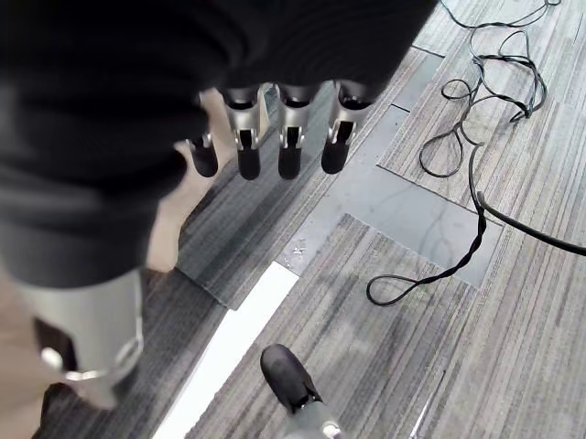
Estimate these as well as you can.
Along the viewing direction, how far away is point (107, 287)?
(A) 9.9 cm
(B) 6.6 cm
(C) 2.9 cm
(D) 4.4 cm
(B) 6.6 cm

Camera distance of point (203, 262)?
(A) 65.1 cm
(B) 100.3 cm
(A) 65.1 cm

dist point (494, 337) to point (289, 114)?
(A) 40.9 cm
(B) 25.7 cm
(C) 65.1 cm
(C) 65.1 cm

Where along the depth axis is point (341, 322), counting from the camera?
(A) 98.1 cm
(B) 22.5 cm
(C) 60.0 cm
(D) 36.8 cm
(C) 60.0 cm

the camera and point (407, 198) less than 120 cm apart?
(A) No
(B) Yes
(B) Yes

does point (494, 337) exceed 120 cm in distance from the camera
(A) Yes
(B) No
(B) No

